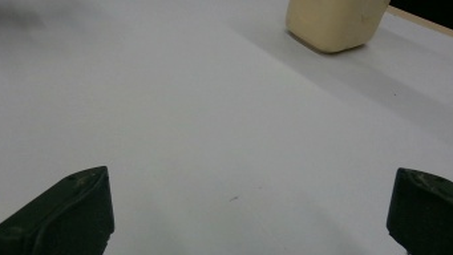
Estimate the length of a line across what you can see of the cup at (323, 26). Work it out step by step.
Real size ≈ 9.6 cm
Endpoints: (286, 26), (377, 26)
Size in pixels = 377 - 286 = 91 px
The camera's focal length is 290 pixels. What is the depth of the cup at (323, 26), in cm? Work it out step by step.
Distance from the camera = focal length * real size / size in pixels = 290 * 9.6 / 91 = 30.6 cm
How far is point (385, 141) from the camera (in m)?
0.220
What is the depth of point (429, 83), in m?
0.281
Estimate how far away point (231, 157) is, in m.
0.199
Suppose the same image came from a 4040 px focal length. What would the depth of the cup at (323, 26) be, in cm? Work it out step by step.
Distance from the camera = focal length * real size / size in pixels = 4040 * 9.6 / 91 = 426.2 cm
